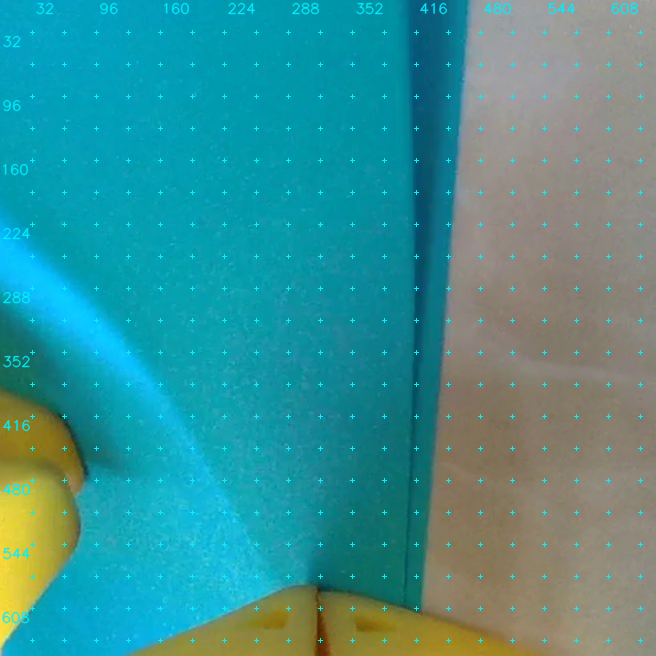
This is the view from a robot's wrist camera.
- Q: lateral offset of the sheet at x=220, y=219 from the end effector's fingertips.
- Best guess: 0.5 inches to the left.
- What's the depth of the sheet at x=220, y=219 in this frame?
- The sheet at x=220, y=219 sits about 2.8 inches away.
